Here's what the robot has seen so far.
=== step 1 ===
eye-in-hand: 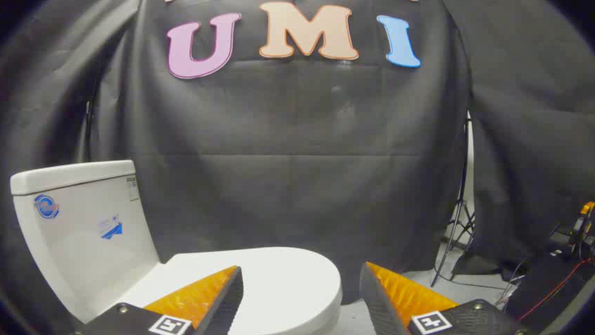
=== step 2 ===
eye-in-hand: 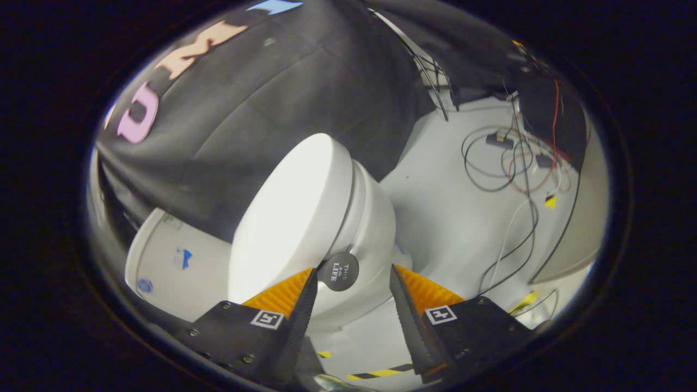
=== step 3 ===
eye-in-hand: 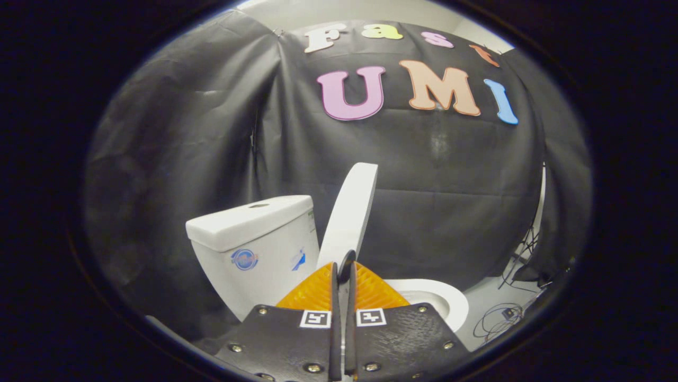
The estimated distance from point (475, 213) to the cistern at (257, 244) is 784 millimetres.
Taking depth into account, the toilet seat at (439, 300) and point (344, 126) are 780 millimetres apart.
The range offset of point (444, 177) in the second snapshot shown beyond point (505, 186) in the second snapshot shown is 192 millimetres.
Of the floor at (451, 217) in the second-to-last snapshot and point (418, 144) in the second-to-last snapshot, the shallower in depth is the floor at (451, 217) in the second-to-last snapshot.
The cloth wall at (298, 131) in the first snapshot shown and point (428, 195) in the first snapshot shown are 567 millimetres apart.
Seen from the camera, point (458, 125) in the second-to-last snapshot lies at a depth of 666 millimetres.
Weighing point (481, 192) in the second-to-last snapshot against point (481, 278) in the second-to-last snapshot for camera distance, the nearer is point (481, 278) in the second-to-last snapshot.
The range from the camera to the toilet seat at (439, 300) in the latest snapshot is 337 millimetres.
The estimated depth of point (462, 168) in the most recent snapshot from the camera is 579 millimetres.
